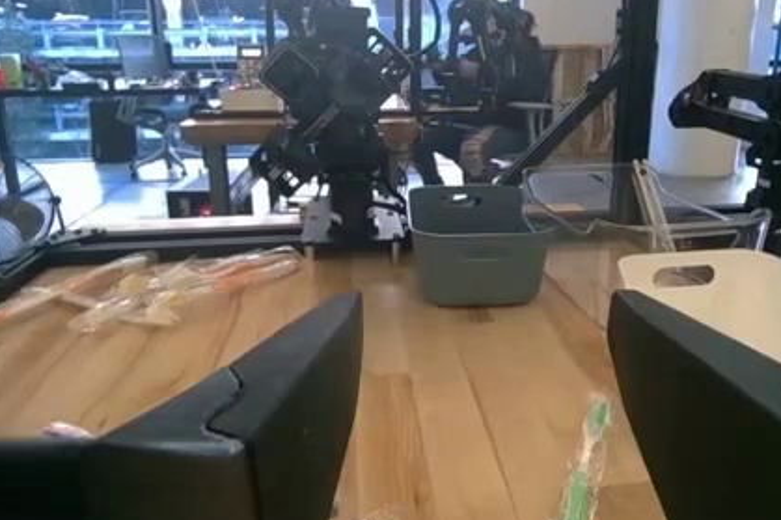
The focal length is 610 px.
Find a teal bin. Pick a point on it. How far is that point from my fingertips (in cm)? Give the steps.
Where the fingertips would meet: pixel (498, 306), depth ≈ 11.0 cm
Teal bin: pixel (478, 243), depth ≈ 57.7 cm
Ahead = object depth - fingertip depth = 57.7 - 11.0 = 46.7 cm
Right of the fingertips ≈ 2.4 cm
Down from the fingertips ≈ 2.1 cm
Total distance = sqrt(ahead^2 + right^2 + down^2) = sqrt(46.7^2 + 2.4^2 + 2.1^2) = 46.8 cm
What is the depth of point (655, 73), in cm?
76.1
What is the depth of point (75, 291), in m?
0.627
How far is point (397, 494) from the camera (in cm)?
35.4
